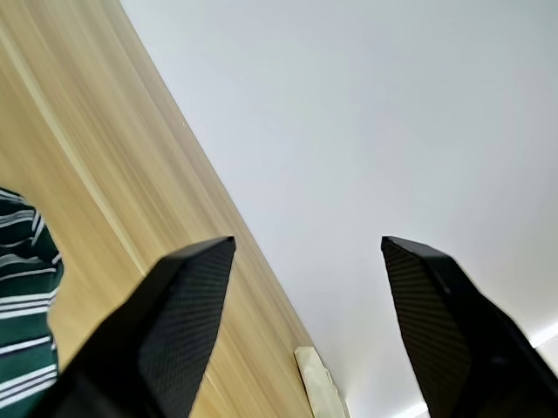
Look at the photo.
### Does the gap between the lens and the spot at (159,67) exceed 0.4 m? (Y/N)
Y

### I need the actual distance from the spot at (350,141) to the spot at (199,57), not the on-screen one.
0.337 m

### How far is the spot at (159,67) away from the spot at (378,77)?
Close to 0.429 m.

